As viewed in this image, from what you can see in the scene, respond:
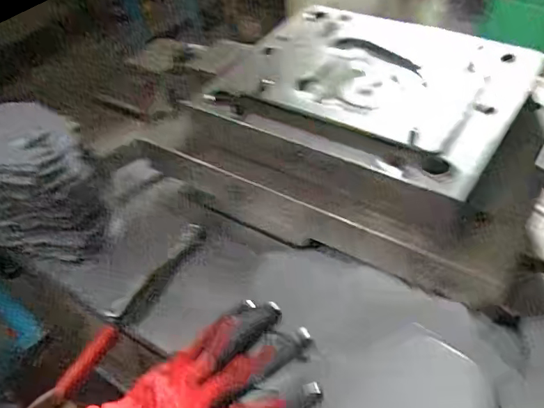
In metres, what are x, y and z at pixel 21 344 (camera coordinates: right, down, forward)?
(-0.407, 0.228, 0.870)

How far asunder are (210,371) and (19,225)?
0.45 meters

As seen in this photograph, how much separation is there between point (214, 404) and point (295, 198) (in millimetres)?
267

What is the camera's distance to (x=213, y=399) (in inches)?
13.91

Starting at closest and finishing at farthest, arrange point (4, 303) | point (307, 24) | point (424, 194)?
point (424, 194) < point (307, 24) < point (4, 303)

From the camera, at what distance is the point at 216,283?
73.2 centimetres

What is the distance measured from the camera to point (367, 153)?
520mm

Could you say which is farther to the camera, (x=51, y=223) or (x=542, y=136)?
(x=51, y=223)

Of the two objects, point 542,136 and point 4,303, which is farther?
point 4,303

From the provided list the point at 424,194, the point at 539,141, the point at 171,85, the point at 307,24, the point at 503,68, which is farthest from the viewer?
the point at 171,85

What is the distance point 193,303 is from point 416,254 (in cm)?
35.8

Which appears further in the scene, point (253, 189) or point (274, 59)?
point (274, 59)

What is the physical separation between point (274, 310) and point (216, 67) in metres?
0.44

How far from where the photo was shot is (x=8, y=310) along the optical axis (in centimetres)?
89.2

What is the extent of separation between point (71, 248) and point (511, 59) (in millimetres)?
606

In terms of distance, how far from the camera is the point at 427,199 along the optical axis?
0.50 metres

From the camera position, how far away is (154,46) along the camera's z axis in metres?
0.78

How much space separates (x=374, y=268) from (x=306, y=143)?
0.484 ft

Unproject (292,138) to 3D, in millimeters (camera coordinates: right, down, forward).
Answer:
(21, -69, 555)

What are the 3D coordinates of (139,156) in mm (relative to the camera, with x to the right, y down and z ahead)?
(-196, -71, 793)

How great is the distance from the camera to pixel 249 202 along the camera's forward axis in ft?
2.03

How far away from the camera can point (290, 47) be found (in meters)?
0.69

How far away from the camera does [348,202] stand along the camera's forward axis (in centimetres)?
54.1
